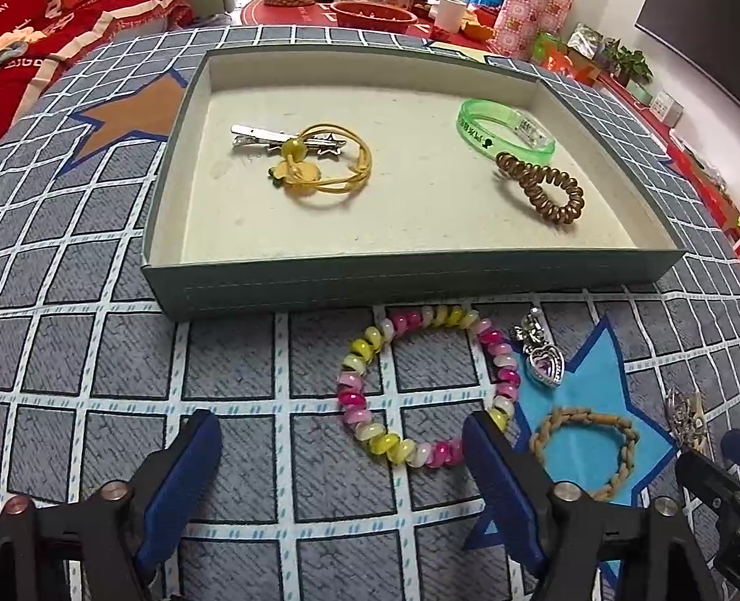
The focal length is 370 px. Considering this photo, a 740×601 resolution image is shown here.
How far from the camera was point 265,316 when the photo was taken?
0.14 metres

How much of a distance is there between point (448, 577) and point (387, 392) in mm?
71

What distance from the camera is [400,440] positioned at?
122 mm

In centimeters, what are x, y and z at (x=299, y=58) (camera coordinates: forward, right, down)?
(23.5, -4.9, -18.2)

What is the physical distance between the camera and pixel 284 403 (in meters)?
0.12

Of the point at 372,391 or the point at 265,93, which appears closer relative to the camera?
the point at 372,391

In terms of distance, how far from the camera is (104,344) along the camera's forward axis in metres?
0.12

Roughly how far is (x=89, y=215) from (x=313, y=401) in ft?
0.51

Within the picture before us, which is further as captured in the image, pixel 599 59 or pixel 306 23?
pixel 599 59

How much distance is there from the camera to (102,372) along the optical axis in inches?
4.55

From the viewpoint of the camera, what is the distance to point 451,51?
0.38 meters

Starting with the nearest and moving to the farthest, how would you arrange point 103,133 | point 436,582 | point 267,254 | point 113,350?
1. point 436,582
2. point 113,350
3. point 267,254
4. point 103,133

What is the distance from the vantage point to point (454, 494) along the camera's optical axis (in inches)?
4.57

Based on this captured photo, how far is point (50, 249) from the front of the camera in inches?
5.54

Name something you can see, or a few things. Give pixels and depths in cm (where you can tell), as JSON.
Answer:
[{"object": "green bangle", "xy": [504, 126]}, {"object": "pink-and-yellow bead bracelet", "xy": [422, 386]}, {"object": "checked cloth", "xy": [33, 360], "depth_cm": 11.0}]

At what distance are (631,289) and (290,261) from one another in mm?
203

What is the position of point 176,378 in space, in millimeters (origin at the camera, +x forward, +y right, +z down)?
(122, -70, 28)

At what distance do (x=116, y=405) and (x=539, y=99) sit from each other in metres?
0.38
